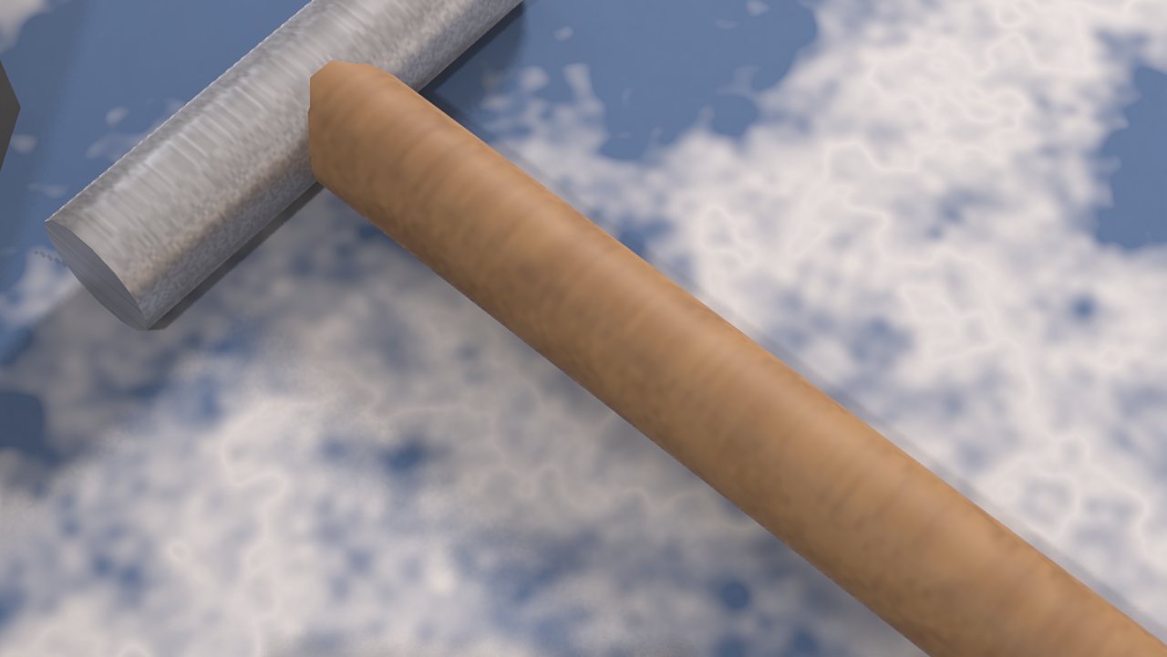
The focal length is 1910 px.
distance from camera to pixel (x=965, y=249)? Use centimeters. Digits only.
36.7
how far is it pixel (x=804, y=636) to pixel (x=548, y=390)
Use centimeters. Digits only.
6.6
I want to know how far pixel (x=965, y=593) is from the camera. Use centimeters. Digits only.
30.7
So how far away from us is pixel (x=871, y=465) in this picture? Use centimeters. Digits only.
31.6
